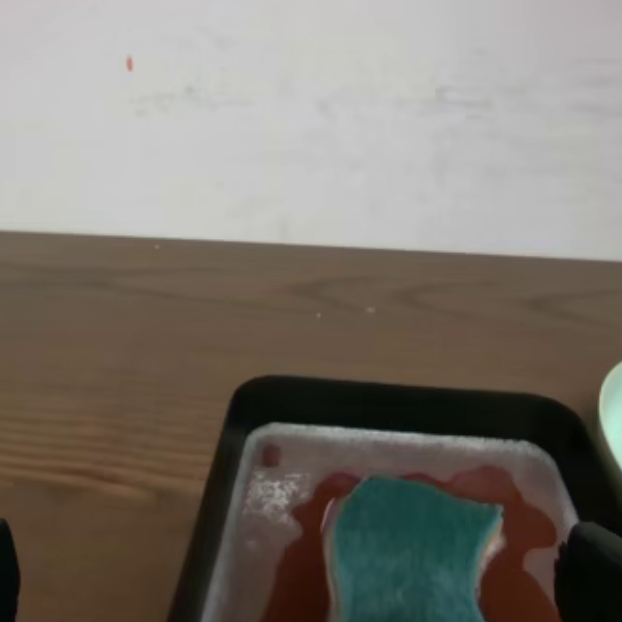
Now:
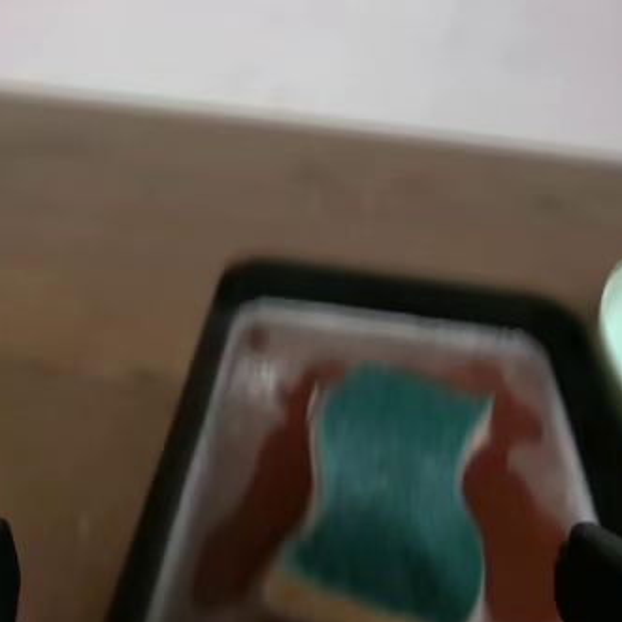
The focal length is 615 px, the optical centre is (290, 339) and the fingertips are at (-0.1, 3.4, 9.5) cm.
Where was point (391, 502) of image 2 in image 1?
[407, 616]
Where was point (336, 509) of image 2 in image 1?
out of view
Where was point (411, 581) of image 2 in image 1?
out of view
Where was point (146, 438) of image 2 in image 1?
[165, 561]
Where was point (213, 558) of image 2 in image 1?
out of view
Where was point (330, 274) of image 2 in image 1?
[336, 389]
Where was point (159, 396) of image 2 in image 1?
[178, 517]
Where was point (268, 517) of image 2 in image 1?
out of view
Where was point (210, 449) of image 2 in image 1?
[227, 571]
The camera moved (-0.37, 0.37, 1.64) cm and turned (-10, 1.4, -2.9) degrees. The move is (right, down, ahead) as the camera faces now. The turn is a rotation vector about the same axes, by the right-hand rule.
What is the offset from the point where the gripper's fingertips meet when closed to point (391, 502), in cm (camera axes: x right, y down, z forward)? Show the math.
Same point in image 1: (407, 616)
Lens distortion: small, but the shift is too small to rely on once the turn is undone
Depth by eye ~ 23.7 cm
Right of the camera = (x - centre x) * depth / focal length = (391 - 290) * 23.7 / 615 = 3.9 cm
Down from the camera = (y - centre y) * depth / focal length = (502 - 339) * 23.7 / 615 = 6.3 cm
From the fingertips = (right, down, depth) - fingertips = (3.9, 6.3, 23.7) - (-0.1, 3.4, 9.5) = (4.0, 2.9, 14.2) cm
Would the fingertips close on that exact spot? no
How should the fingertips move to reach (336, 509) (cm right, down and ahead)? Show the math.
Same point in image 1: out of view, so can't triangulate
Depth by eye ~ 23.3 cm
Right of the camera = (x - centre x) * depth / focal length = (336 - 290) * 23.3 / 615 = 1.7 cm
Down from the camera = (y - centre y) * depth / focal length = (509 - 339) * 23.3 / 615 = 6.4 cm
From the fingertips = (right, down, depth) - fingertips = (1.7, 6.4, 23.3) - (-0.1, 3.4, 9.5) = (1.8, 3.0, 13.8) cm
Would the fingertips close on that exact spot? no
